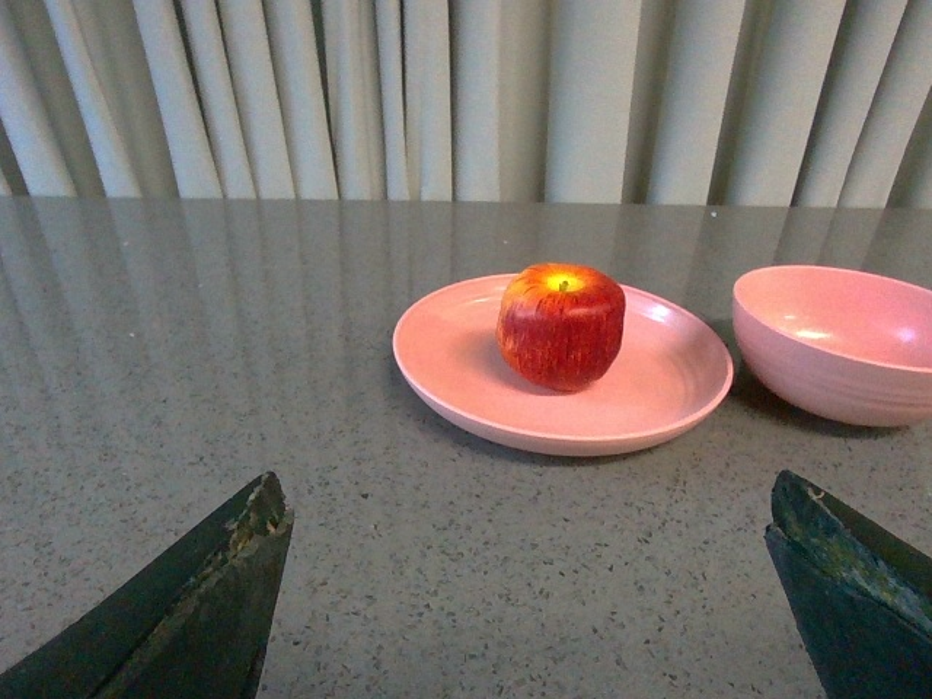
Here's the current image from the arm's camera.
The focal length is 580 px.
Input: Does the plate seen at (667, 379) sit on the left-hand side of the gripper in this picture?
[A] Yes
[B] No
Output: B
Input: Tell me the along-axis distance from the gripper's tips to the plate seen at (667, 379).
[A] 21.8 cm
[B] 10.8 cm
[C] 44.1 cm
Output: A
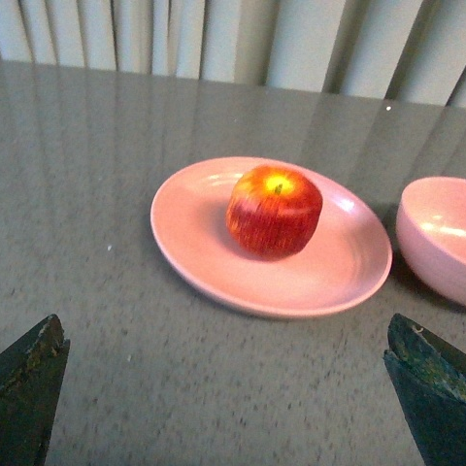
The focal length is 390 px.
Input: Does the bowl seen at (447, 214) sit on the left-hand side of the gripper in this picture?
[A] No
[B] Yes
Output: A
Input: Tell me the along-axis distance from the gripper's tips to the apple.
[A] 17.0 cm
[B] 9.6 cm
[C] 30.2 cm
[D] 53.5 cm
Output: A
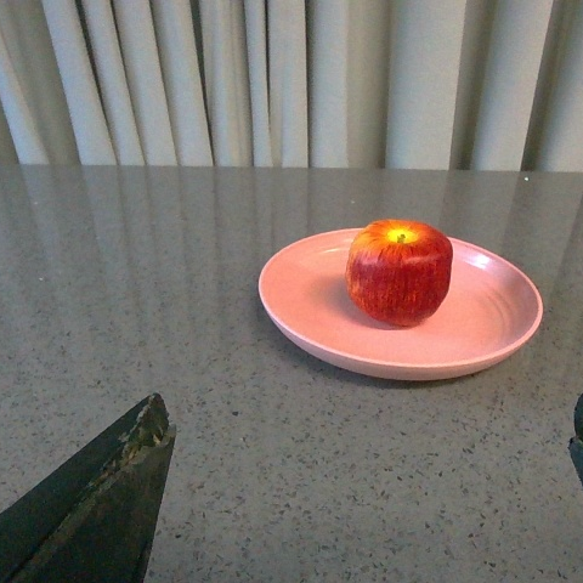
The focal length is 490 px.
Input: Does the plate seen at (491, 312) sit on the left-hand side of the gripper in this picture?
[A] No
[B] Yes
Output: A
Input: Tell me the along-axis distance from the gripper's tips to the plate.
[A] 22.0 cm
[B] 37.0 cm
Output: A
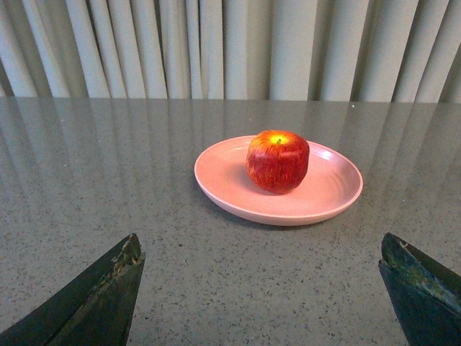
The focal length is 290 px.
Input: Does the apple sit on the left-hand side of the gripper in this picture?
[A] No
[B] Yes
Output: A
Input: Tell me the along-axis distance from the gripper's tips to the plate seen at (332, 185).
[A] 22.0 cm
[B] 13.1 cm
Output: A
